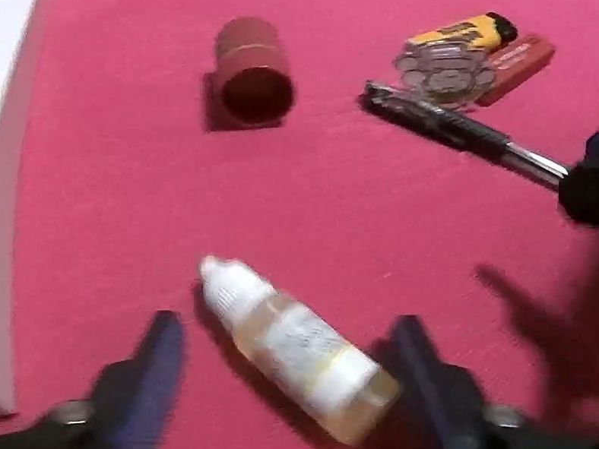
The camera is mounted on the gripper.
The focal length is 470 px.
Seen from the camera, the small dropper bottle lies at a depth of 4 inches.
